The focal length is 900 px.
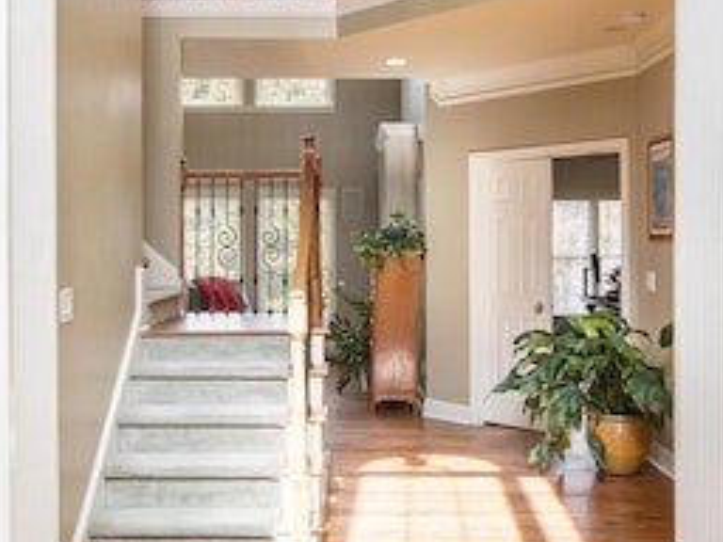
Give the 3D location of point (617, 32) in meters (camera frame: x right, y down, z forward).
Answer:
(1.51, -1.41, 5.40)

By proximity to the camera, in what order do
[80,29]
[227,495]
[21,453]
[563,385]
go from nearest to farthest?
[21,453] → [80,29] → [227,495] → [563,385]

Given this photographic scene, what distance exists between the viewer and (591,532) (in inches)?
169

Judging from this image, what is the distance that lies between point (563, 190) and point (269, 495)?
6431 millimetres

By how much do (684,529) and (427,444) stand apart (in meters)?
3.49

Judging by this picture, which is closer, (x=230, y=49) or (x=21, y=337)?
(x=21, y=337)

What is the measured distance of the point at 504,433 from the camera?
662cm

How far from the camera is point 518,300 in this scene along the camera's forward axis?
686 cm

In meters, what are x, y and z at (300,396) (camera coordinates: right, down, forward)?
(-0.26, 0.53, 3.80)

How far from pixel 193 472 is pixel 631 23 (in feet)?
11.2

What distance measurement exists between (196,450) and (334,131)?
669cm

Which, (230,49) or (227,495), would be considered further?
(230,49)

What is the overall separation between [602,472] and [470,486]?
0.91 m

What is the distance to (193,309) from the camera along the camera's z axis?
297 inches

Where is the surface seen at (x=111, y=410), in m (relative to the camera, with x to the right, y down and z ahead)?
(-1.10, 0.62, 3.95)

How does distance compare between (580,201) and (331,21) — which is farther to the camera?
(580,201)

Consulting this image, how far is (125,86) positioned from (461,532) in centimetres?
254

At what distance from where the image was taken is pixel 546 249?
22.4 feet

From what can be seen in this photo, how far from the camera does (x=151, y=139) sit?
18.0ft

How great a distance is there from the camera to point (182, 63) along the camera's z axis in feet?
19.6

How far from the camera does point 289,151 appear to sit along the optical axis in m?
10.3

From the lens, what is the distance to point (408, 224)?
7.66 metres

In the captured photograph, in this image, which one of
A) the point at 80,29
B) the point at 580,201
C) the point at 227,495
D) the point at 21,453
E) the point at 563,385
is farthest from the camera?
the point at 580,201
